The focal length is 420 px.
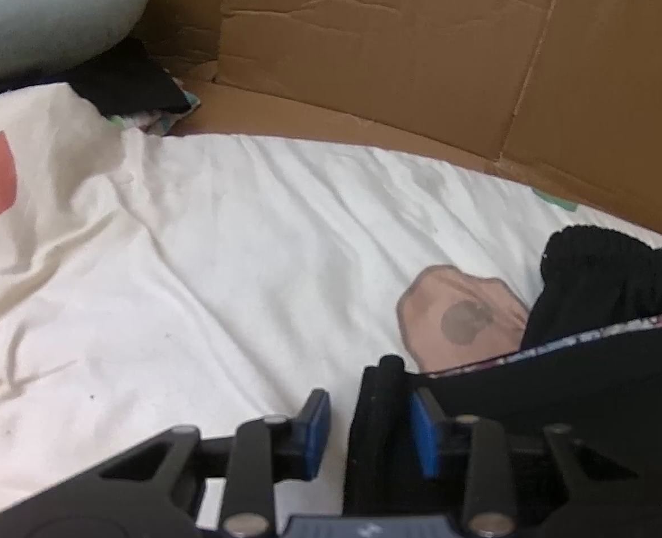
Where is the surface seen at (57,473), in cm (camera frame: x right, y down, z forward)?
(-11.1, 7.7, 12.3)

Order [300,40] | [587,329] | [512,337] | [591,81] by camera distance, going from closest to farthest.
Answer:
[587,329] → [512,337] → [591,81] → [300,40]

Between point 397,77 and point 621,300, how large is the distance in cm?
26.8

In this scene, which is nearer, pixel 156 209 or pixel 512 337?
pixel 512 337

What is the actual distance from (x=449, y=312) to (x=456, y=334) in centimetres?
1.3

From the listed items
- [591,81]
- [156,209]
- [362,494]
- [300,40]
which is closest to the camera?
[362,494]

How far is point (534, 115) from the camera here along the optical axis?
311 mm

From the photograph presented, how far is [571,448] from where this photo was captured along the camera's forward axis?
73 mm

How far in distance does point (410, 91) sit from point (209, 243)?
0.781 feet

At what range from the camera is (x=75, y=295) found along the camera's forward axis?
0.18 m

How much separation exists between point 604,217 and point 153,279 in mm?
323

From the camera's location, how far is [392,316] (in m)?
0.20

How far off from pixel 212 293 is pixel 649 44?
14.29 inches

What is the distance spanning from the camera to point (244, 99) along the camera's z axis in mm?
383

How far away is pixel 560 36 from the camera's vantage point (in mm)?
258

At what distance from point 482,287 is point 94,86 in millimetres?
312

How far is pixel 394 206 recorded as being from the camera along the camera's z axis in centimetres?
24.6

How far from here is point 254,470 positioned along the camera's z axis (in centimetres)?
7.4

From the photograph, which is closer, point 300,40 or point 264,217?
point 264,217

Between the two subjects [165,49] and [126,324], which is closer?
[126,324]

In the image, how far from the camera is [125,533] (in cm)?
5.0

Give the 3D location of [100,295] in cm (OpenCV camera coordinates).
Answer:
(-11.3, 1.1, 18.0)

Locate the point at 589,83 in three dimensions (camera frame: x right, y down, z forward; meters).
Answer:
(0.208, -0.159, 0.270)
